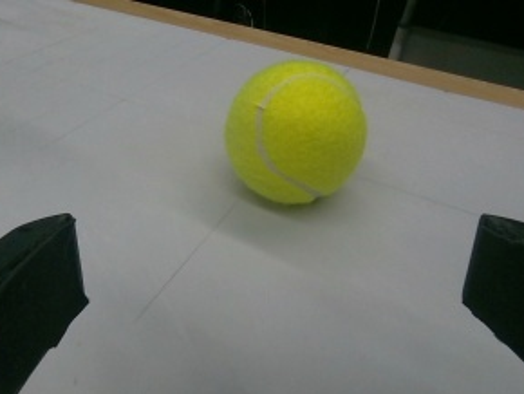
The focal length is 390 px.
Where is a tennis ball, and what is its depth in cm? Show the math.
Location: (297, 123)
Edges: (230, 156), (361, 107)
Size in pixels = sqrt((361 - 230)**2 + (156 - 107)**2) = 140 px
True size ~ 6.0 cm
Depth = focal length * true size / size in pixels = 390 * 6.0 / 140 = 16.7 cm
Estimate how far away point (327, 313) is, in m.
0.154
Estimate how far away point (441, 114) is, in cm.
28.1
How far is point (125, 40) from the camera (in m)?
0.356
